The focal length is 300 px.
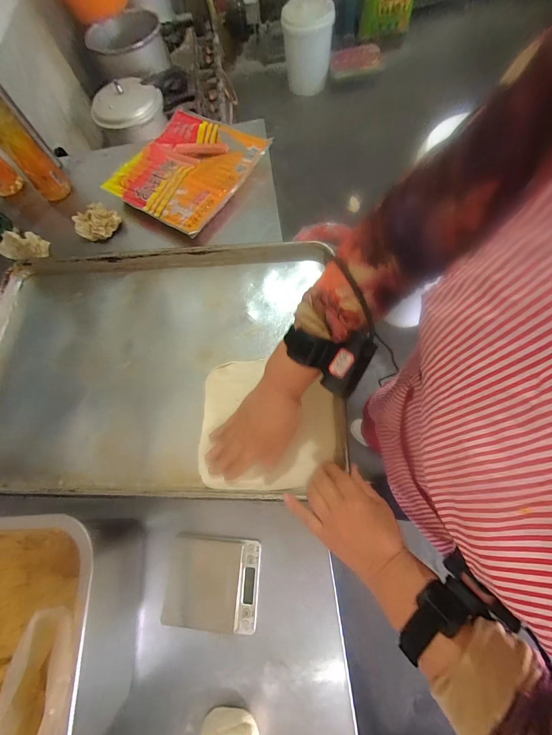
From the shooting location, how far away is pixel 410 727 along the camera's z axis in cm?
89.6

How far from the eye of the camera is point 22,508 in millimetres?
409

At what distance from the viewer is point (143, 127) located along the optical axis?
1212 mm

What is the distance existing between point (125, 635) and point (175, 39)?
2.24 metres

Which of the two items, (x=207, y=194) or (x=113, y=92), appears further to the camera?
(x=113, y=92)

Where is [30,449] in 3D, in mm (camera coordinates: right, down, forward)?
(-375, 125, 451)

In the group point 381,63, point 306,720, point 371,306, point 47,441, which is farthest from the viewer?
point 381,63

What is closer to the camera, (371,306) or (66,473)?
(371,306)

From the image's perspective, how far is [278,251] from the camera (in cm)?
51.3

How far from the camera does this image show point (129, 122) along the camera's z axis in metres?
1.17

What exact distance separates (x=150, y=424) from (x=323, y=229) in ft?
3.75

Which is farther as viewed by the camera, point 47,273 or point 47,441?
point 47,273

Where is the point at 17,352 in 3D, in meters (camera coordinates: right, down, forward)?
(-0.436, -0.026, 0.498)

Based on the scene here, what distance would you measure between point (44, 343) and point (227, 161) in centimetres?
52.4

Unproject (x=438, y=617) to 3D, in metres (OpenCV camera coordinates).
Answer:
(0.145, 0.223, 0.264)

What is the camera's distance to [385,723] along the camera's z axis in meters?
0.91

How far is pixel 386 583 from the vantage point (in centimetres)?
29.7

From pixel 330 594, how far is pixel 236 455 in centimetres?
23.3

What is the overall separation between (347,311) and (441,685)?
327 millimetres

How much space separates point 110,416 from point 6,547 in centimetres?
19.1

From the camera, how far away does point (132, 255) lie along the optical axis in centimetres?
53.3

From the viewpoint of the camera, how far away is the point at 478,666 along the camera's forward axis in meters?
0.23

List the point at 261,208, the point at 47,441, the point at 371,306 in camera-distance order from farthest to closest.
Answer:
the point at 261,208 → the point at 47,441 → the point at 371,306
